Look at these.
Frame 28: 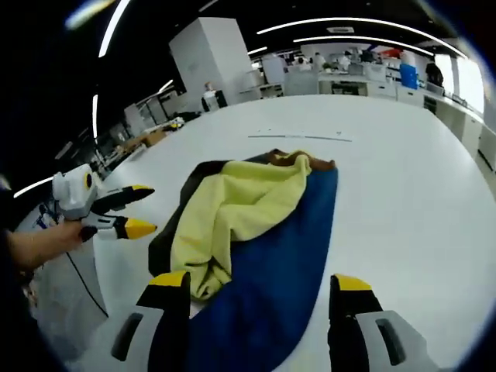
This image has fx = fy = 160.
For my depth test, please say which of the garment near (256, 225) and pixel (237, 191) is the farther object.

pixel (237, 191)

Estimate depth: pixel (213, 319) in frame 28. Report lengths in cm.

11.4 cm

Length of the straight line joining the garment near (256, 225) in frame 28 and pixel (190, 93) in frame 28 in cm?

340.3 cm

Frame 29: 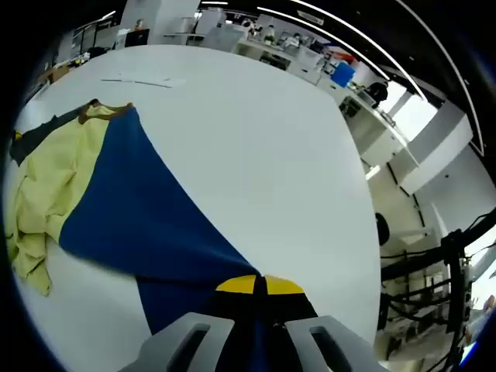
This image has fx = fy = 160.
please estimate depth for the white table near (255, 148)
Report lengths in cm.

20.6 cm

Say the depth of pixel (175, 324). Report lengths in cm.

4.7 cm

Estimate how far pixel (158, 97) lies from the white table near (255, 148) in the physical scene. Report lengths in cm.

19.9 cm

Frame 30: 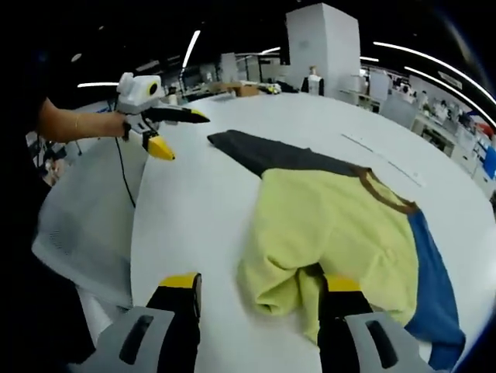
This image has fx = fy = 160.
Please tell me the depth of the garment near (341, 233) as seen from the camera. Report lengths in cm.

13.9 cm

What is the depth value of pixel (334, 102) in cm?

83.9 cm

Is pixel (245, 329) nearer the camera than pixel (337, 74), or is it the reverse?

pixel (245, 329)

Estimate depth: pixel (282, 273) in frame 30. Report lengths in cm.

12.7 cm

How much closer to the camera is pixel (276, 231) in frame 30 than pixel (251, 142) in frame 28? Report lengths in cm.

27.9 cm

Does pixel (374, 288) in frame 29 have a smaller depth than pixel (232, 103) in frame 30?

yes

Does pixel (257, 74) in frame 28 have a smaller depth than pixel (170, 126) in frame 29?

no

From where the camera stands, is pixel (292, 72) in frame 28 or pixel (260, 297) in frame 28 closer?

pixel (260, 297) in frame 28

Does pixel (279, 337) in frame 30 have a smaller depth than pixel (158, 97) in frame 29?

yes

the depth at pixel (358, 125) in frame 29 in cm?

235.4 cm

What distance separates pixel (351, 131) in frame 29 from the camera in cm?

252.9 cm

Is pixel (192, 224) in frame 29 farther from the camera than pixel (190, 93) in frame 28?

no

